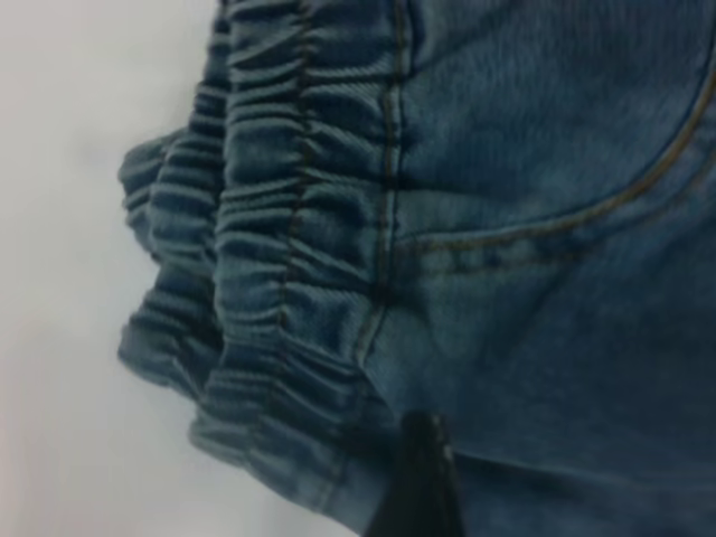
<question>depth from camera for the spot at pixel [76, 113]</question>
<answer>0.237 metres</answer>
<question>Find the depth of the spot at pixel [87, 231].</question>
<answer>0.248 metres</answer>
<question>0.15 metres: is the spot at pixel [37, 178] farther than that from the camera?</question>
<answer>Yes</answer>
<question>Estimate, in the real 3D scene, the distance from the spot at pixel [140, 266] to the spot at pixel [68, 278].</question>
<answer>0.033 metres</answer>
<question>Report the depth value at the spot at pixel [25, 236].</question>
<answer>0.258 metres</answer>
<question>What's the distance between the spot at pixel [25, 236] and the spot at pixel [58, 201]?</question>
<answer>0.022 metres</answer>
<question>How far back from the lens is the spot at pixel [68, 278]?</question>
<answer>0.257 metres</answer>
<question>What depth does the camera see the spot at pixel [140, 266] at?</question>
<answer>0.245 metres</answer>
